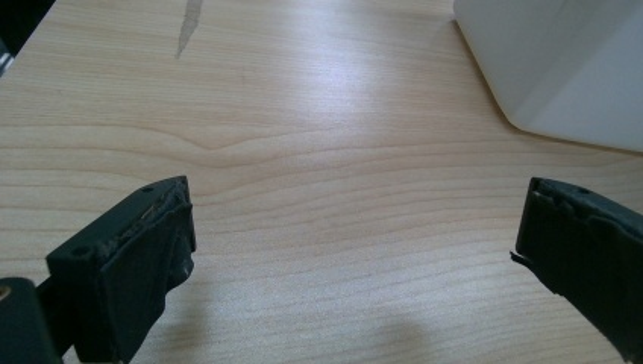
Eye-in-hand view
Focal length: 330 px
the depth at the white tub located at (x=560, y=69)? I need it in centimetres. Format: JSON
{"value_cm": 16.0}
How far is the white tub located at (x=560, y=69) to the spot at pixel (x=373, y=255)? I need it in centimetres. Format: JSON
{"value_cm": 13.2}
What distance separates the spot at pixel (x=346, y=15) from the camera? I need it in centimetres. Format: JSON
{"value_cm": 24.3}
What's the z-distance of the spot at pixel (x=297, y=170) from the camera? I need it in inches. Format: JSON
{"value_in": 5.7}
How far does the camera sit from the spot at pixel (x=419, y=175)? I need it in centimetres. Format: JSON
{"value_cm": 15.7}
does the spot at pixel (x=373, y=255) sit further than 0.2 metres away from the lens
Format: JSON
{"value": false}
